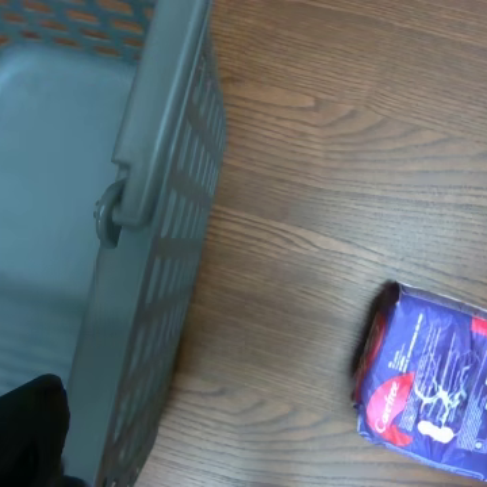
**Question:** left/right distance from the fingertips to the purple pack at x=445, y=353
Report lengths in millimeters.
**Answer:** 124 mm to the right

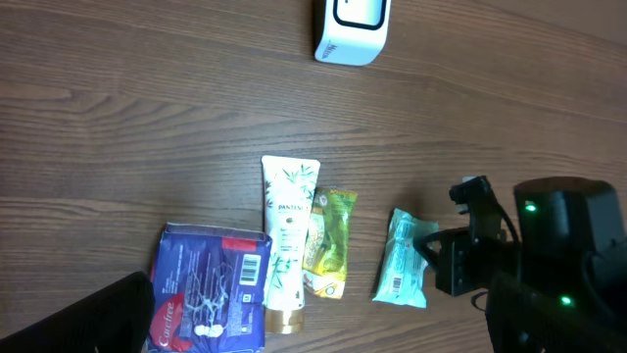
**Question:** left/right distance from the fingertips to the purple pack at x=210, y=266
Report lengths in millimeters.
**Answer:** 111 mm to the left

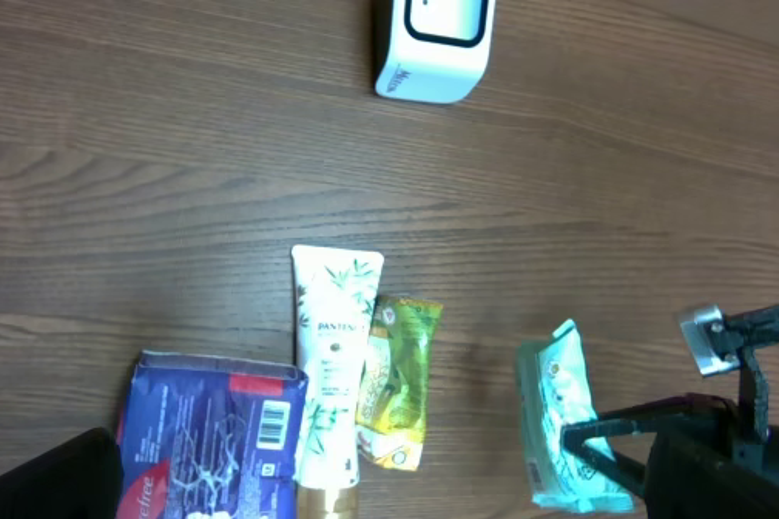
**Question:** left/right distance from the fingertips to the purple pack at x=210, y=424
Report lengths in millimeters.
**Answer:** 111 mm to the left

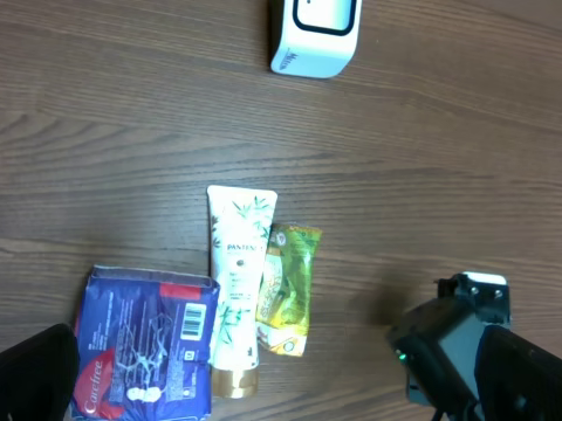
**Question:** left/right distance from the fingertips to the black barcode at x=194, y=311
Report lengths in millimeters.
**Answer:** 70 mm to the left

